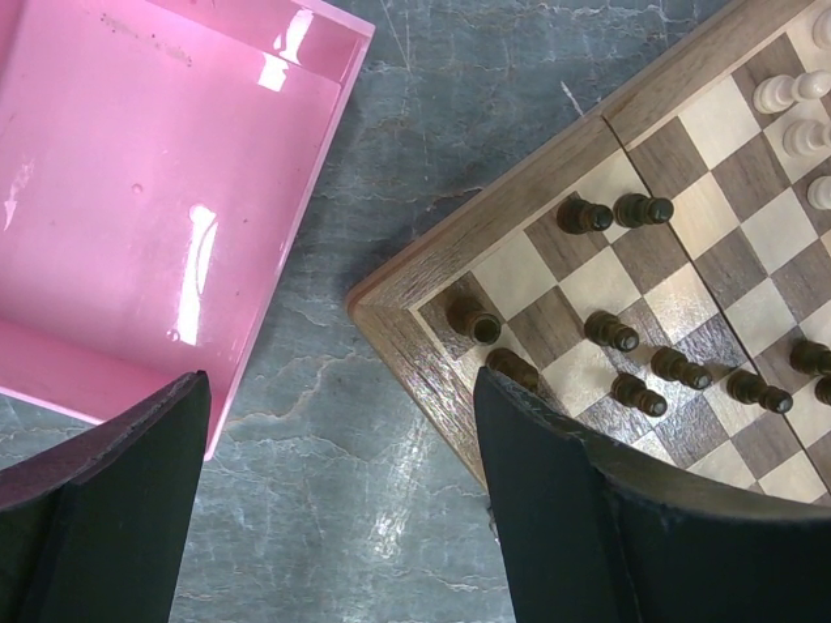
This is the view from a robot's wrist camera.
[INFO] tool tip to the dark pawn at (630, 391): 17.8cm
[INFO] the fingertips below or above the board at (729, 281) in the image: below
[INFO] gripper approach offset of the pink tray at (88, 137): 14.2cm
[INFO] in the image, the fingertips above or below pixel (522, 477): above
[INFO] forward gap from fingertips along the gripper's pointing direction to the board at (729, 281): 10.2cm
